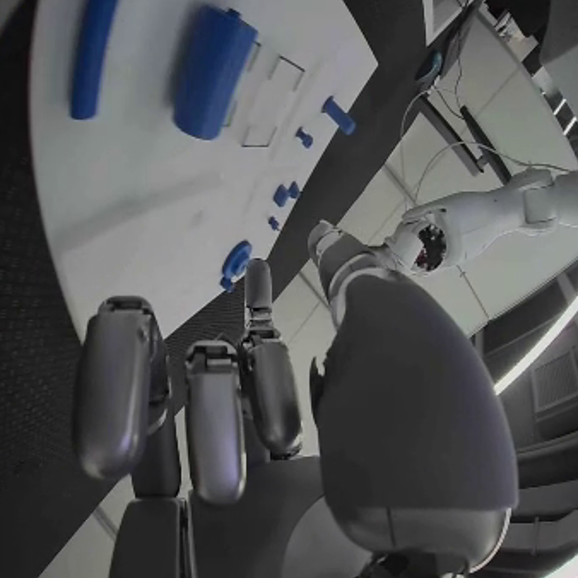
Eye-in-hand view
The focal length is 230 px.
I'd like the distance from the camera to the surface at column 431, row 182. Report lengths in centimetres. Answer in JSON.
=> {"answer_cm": 123}
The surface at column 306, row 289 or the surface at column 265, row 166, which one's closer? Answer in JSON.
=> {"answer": "surface at column 265, row 166"}
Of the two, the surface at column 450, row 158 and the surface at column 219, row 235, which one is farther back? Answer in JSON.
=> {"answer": "surface at column 450, row 158"}
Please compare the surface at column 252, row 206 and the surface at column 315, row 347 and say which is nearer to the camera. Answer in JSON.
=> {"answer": "surface at column 252, row 206"}
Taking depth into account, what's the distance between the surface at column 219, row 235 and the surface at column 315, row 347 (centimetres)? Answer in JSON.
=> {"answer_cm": 135}
